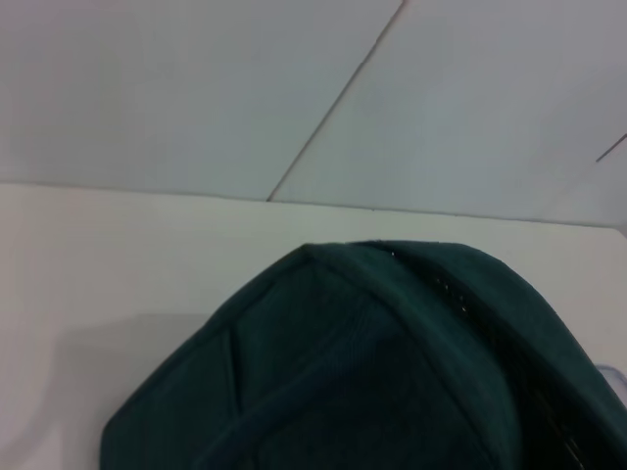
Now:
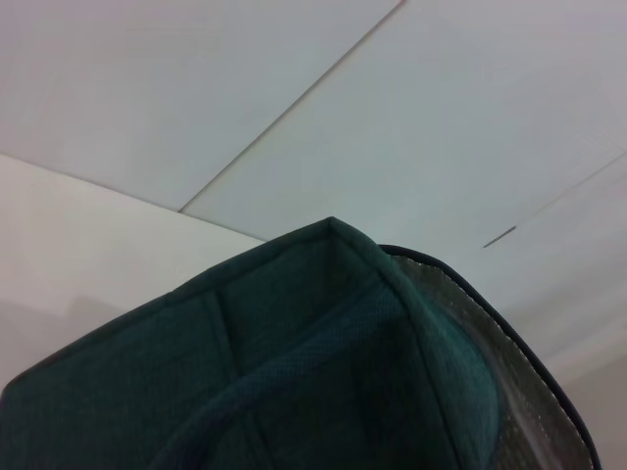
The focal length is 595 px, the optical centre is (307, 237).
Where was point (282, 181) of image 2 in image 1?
[360, 150]
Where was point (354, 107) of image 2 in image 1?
[416, 62]
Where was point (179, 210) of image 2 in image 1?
[267, 198]
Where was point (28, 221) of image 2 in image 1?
[134, 245]
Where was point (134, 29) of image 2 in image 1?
[182, 52]
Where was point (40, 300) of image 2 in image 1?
[158, 315]
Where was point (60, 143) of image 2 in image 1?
[146, 167]
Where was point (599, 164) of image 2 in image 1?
out of view
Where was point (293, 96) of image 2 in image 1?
[350, 69]
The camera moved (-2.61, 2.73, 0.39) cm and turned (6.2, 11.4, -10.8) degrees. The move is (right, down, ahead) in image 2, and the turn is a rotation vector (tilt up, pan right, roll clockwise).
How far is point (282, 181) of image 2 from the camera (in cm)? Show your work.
Same point in image 1: (360, 150)
Lens distortion: small
With the camera's turn undone = (360, 150) rotated by (-6.2, -11.4, 10.8) degrees = (251, 215)
Disparity in y = 215 - 181 = 34 px
Pixels from centre = 215 - 237 = -22 px
Depth = (focal length · move down - pixels from centre · move ahead) / disparity = (595 · 2.73 - (-22) · 0.39) / 34 = (1624.35 - (-8.58)) / 34 = 1632.93 / 34 = 48.0 cm
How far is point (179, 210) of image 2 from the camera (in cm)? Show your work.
Same point in image 1: (267, 198)
Lens distortion: small
With the camera's turn undone = (267, 198) rotated by (-6.2, -11.4, 10.8) degrees = (148, 244)
Disparity in y = 244 - 210 = 34 px
Pixels from centre = 244 - 237 = 7 px
Depth = (focal length · move down - pixels from centre · move ahead) / disparity = (595 · 2.73 - 7 · 0.39) / 34 = (1624.35 - 2.73) / 34 = 1621.62 / 34 = 47.7 cm
